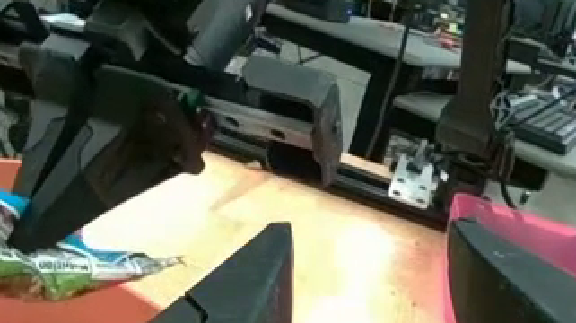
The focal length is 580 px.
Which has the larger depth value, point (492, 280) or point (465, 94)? point (465, 94)
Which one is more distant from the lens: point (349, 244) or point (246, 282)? point (349, 244)
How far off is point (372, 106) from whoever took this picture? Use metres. 1.129 metres
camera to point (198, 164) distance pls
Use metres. 0.241 metres
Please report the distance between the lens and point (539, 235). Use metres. 0.636 metres
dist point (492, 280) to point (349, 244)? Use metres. 0.535 metres
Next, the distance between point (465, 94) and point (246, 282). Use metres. 0.581 metres
